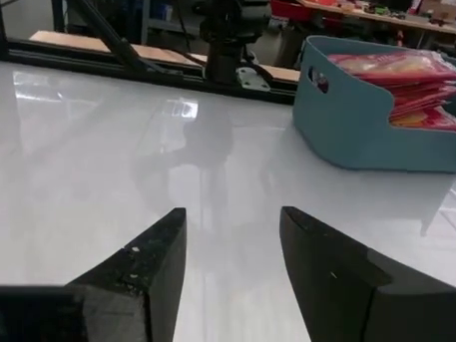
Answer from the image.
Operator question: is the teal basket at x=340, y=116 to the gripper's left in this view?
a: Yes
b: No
b
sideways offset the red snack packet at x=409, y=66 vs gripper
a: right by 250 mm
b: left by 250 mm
a
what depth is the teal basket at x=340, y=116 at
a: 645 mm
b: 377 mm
b
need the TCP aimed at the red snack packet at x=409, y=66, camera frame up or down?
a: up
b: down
a
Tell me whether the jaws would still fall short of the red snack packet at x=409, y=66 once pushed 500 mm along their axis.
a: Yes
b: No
b
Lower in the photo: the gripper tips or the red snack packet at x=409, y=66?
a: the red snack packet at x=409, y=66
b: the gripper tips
b
